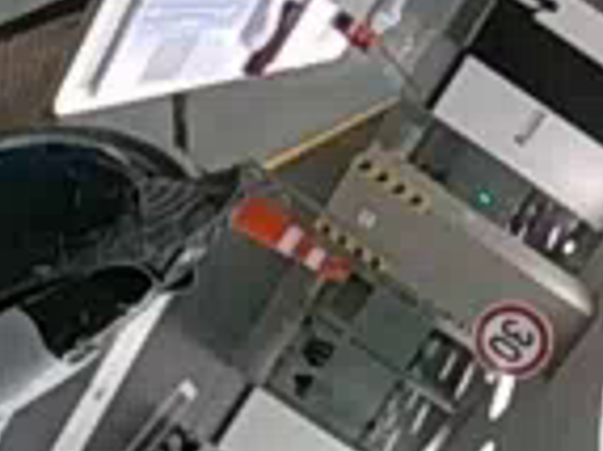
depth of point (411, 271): 7.84 m
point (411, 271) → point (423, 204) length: 0.60 m
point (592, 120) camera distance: 9.06 m
